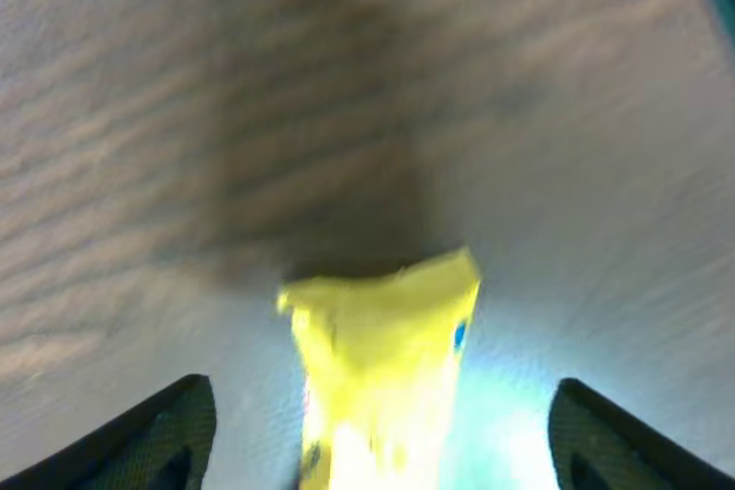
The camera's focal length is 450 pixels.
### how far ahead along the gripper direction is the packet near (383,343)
3.8 cm.

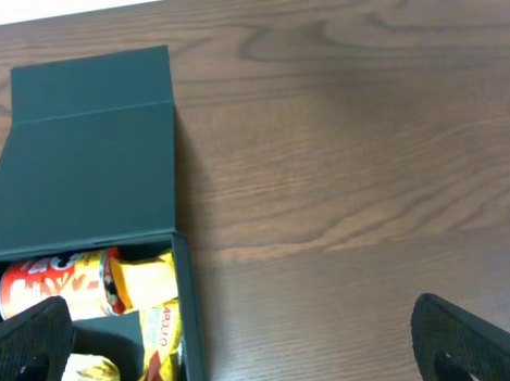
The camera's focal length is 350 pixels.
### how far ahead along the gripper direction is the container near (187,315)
19.0 cm.

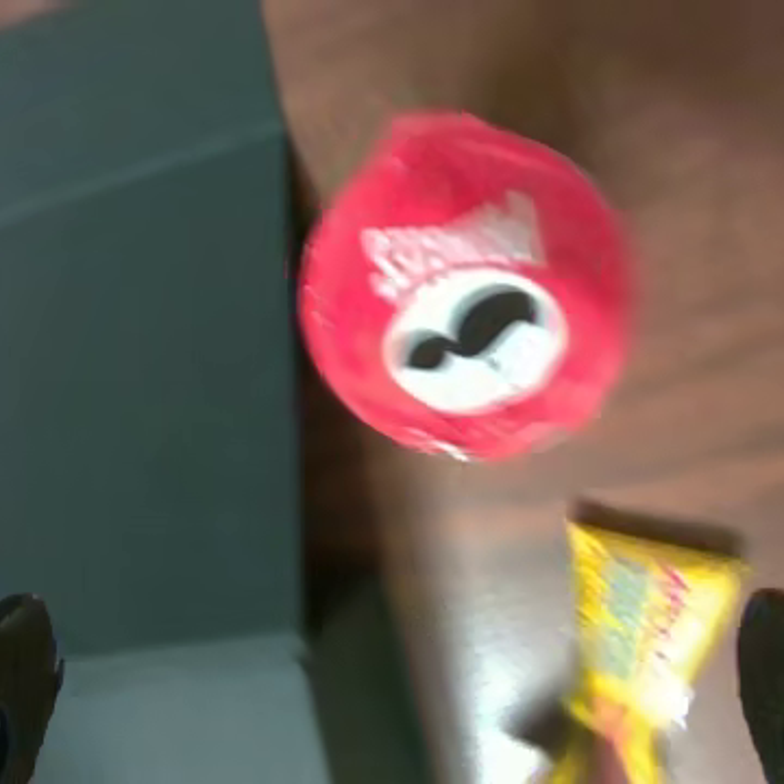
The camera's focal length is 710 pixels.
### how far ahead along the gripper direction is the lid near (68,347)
16.1 cm.

